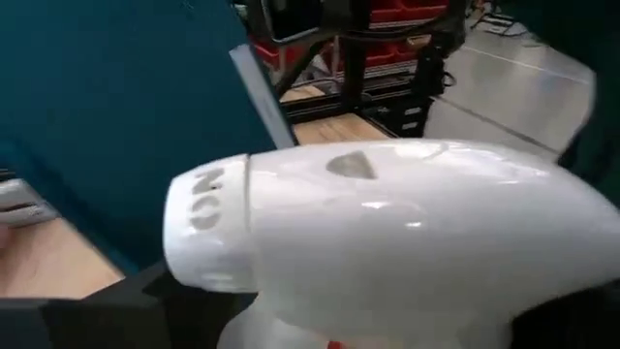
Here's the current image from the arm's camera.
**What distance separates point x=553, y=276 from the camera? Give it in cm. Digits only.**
5.4

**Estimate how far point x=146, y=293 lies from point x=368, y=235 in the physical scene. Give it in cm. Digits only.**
4.3

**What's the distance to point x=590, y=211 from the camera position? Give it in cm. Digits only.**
5.4

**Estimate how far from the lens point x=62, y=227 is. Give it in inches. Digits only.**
16.9

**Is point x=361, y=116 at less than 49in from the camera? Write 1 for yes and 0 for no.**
1

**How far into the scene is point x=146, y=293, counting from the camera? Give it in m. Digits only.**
0.059

